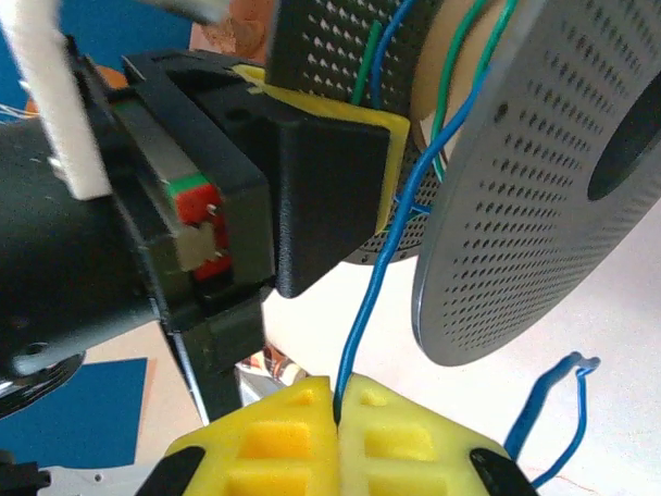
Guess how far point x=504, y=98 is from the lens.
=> about 0.073 metres
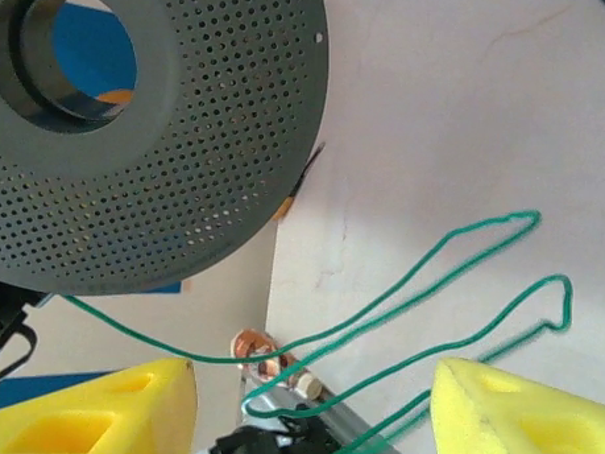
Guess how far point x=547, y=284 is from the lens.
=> about 0.391 metres
